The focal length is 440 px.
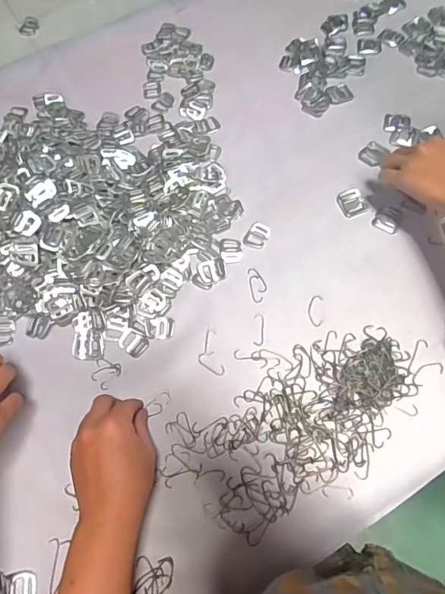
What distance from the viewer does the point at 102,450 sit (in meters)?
0.374

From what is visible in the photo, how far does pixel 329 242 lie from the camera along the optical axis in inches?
21.29

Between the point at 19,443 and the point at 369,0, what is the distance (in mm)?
788

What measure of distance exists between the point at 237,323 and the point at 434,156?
0.275m

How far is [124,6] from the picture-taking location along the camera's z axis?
0.703 m

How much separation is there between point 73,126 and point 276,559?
0.570 m

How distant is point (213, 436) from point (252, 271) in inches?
7.63

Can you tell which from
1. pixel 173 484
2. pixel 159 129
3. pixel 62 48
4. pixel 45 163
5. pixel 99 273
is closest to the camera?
pixel 173 484

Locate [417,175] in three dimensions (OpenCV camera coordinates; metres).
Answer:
(0.208, -0.130, 0.471)

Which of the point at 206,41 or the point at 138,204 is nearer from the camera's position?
the point at 138,204

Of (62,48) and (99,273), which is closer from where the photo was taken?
(99,273)

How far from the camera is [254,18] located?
685 millimetres

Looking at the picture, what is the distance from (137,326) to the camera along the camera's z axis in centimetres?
49.9

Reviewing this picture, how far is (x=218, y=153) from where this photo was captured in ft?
1.941

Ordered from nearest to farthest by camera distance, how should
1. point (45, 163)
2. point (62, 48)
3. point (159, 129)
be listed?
1. point (45, 163)
2. point (159, 129)
3. point (62, 48)

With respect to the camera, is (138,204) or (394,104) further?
(394,104)

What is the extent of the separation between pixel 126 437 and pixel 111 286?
0.183 m

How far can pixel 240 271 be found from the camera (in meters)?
0.527

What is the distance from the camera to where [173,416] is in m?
0.466

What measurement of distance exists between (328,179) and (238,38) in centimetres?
28.5

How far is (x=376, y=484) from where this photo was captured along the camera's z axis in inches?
17.06

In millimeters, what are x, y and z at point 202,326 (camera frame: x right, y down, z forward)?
(-23, 33, 502)

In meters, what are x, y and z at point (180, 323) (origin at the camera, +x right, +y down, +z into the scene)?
(-0.048, 0.030, 0.503)
